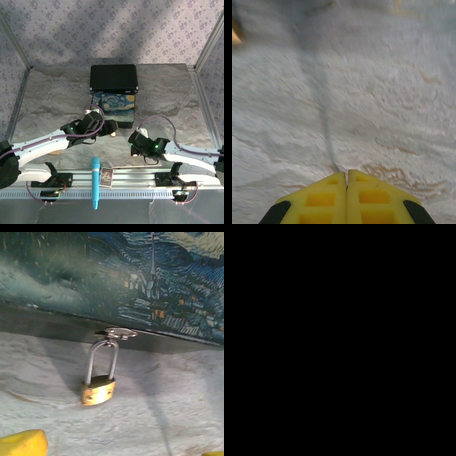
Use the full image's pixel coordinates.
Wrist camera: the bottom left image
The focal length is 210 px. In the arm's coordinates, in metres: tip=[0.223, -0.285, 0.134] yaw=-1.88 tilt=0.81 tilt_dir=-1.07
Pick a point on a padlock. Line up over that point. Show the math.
Padlock: pixel (98, 391)
Going straight down, the gripper lands at: (66, 411)
Gap right in the image ~ 0.019 m
Gap up in the image ~ 0.019 m
Image right, in the arm's axes = (cos(yaw), sin(yaw)) = (cos(-1.88), sin(-1.88)) = (-0.304, -0.953)
Image up, in the arm's axes = (-sin(yaw), cos(yaw)) = (0.953, -0.304)
Move = gap right * image right + gap up * image up = 0.019 * (-0.304, -0.953) + 0.019 * (0.953, -0.304) = (0.012, -0.024) m
Goal = tip + move = (0.223, -0.285) + (0.012, -0.024) = (0.235, -0.309) m
Distance to move = sqrt(0.012**2 + (-0.024)**2) = 0.027 m
Already lined up (within 0.02 m)? 0.027 >= 0.02, so no
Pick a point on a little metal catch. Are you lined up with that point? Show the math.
Little metal catch: pixel (116, 332)
Going straight down, the gripper lands at: (66, 411)
Gap right in the image ~ 0.009 m
Gap up in the image ~ 0.058 m
Image right, in the arm's axes = (cos(yaw), sin(yaw)) = (cos(-1.88), sin(-1.88)) = (-0.304, -0.953)
Image up, in the arm's axes = (-sin(yaw), cos(yaw)) = (0.953, -0.304)
Move = gap right * image right + gap up * image up = 0.009 * (-0.304, -0.953) + 0.058 * (0.953, -0.304) = (0.053, -0.026) m
Goal = tip + move = (0.223, -0.285) + (0.053, -0.026) = (0.276, -0.311) m
Distance to move = sqrt(0.053**2 + (-0.026)**2) = 0.059 m
Lined up (within 0.02 m)? 0.059 >= 0.02, so no
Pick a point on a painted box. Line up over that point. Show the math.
Painted box: pixel (181, 285)
Going straight down, the gripper lands at: (66, 411)
Gap right in the image ~ 0.056 m
Gap up in the image ~ 0.099 m
Image right, in the arm's axes = (cos(yaw), sin(yaw)) = (cos(-1.88), sin(-1.88)) = (-0.304, -0.953)
Image up, in the arm's axes = (-sin(yaw), cos(yaw)) = (0.953, -0.304)
Move = gap right * image right + gap up * image up = 0.056 * (-0.304, -0.953) + 0.099 * (0.953, -0.304) = (0.077, -0.083) m
Goal = tip + move = (0.223, -0.285) + (0.077, -0.083) = (0.300, -0.368) m
Distance to move = sqrt(0.077**2 + (-0.083)**2) = 0.113 m
Already lined up (within 0.02 m)? 0.113 >= 0.02, so no
